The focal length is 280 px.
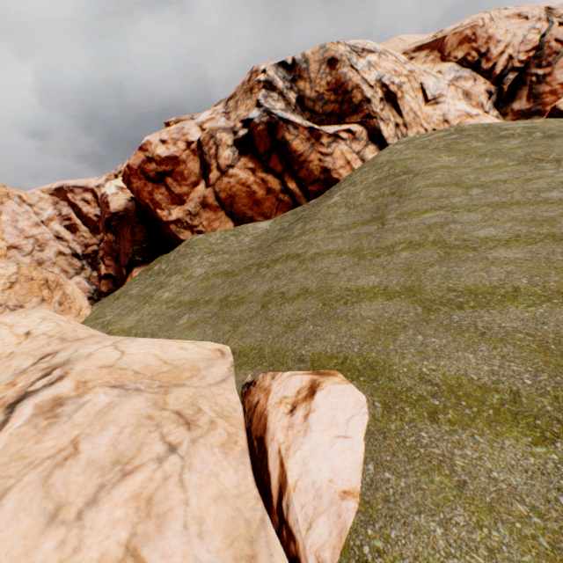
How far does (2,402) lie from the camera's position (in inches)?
249

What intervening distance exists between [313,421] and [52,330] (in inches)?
514

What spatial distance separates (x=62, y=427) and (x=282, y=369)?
4.74 m

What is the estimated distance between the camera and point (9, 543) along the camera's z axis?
12.4ft

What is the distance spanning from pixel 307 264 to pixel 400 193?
24.1 ft

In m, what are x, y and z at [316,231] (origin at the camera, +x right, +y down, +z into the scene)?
(1.99, -2.85, 16.16)

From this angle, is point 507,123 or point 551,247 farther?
point 507,123

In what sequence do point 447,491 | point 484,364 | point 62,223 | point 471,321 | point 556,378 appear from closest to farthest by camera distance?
point 447,491 → point 556,378 → point 484,364 → point 471,321 → point 62,223

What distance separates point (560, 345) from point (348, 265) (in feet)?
22.1

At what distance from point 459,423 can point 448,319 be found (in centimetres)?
264

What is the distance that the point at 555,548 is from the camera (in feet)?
9.76

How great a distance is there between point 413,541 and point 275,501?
1.94 meters

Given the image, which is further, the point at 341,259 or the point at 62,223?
the point at 62,223

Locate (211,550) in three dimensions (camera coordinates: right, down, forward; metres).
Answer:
(-0.93, 3.58, 3.75)

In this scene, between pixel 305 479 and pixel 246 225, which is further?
pixel 246 225

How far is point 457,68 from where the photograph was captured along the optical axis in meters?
35.8

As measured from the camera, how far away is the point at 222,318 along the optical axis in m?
12.2

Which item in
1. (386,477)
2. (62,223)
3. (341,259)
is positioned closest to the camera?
(386,477)

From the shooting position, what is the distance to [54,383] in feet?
22.0

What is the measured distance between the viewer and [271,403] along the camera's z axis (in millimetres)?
5770

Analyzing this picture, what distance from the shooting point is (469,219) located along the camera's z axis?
34.4 ft

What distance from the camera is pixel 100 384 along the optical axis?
6.67 meters

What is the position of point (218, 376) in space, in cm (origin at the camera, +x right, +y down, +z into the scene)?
(-178, 269, 795)
